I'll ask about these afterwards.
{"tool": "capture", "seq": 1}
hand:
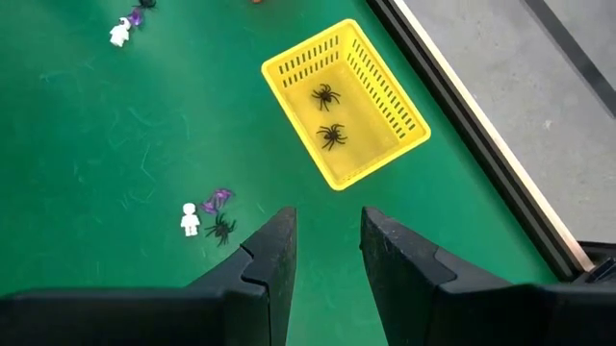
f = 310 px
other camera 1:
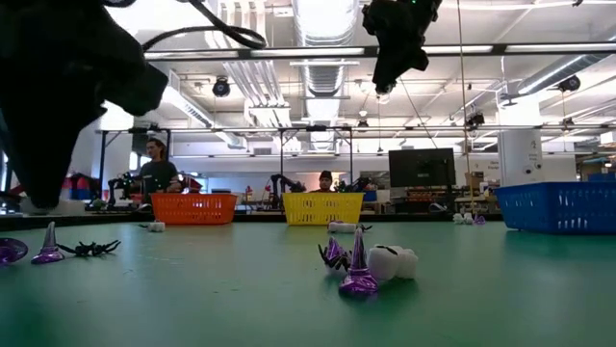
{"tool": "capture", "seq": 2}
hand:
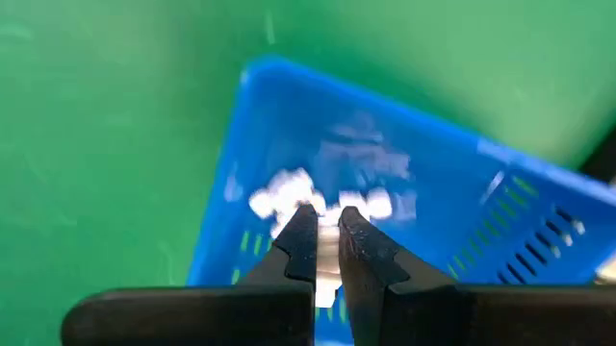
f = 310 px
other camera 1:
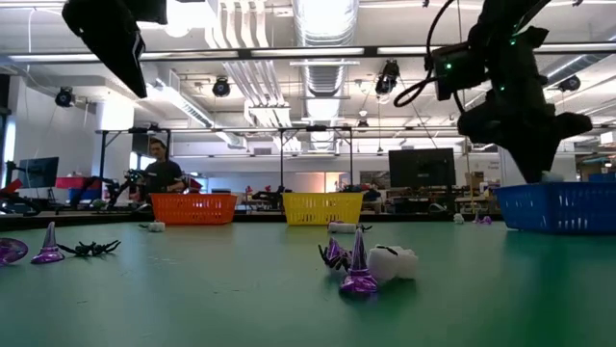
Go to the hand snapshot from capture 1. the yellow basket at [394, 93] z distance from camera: 32.2 centimetres
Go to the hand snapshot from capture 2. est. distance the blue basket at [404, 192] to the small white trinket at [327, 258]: 8.6 centimetres
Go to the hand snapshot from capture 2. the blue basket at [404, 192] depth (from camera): 16.9 centimetres
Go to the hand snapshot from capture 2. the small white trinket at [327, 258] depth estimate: 9.8 centimetres
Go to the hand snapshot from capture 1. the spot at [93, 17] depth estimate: 39.8 centimetres
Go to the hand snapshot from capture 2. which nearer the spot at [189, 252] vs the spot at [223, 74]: The spot at [223, 74]
